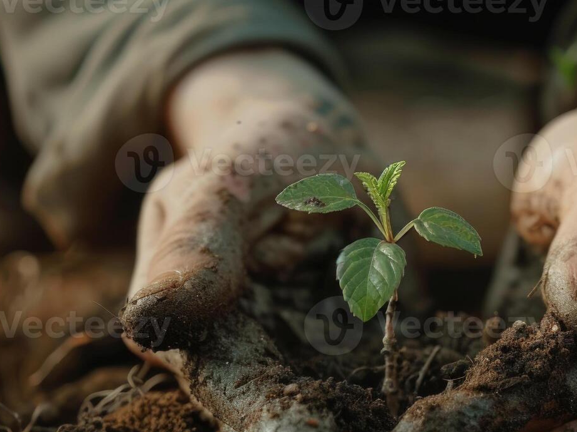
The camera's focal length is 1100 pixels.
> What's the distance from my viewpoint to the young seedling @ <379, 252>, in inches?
15.4 in.
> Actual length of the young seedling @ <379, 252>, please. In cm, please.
8.8 cm.
